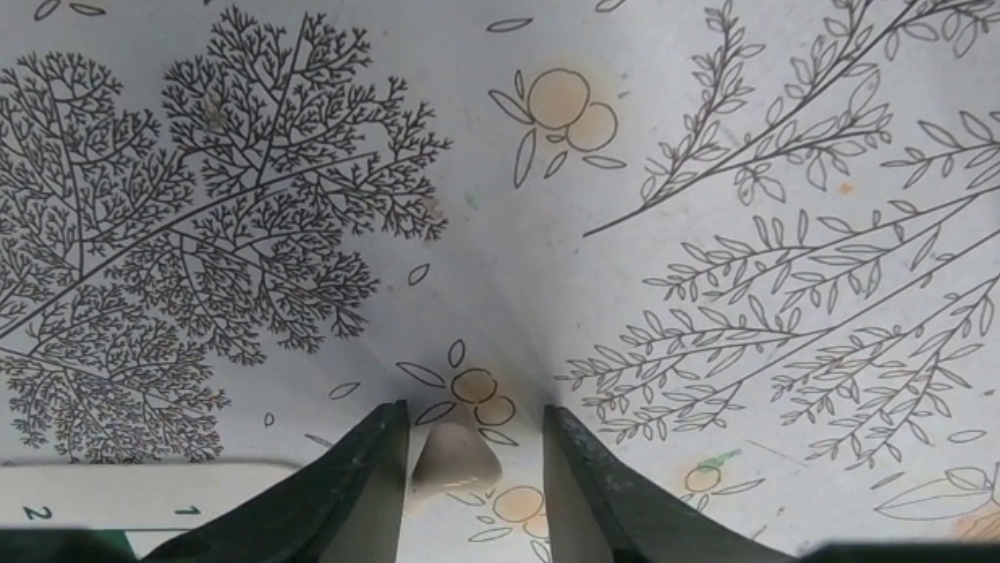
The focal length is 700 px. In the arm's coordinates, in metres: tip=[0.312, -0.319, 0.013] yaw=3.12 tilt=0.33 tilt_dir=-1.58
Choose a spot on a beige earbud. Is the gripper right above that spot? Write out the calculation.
Beige earbud: at (457, 463)
Where the gripper would land: (472, 414)
Offset right in the image: about -0.004 m
Offset up in the image: about -0.011 m
Image right, in the arm's axes = (cos(yaw), sin(yaw)) = (cos(3.12), sin(3.12)) = (-1.000, 0.022)
Image up, in the arm's axes = (-sin(yaw), cos(yaw)) = (-0.022, -1.000)
Move = offset right * image right + offset up * image up = -0.004 * (-1.000, 0.022) + (-0.011) * (-0.022, -1.000) = (0.004, 0.011) m
New position = tip + move = (0.312, -0.319) + (0.004, 0.011) = (0.316, -0.308) m
Length of the move = sqrt(0.004^2 + 0.011^2) = 0.012 m
Lined up (within 0.02 m)? 0.012 < 0.02, so yes
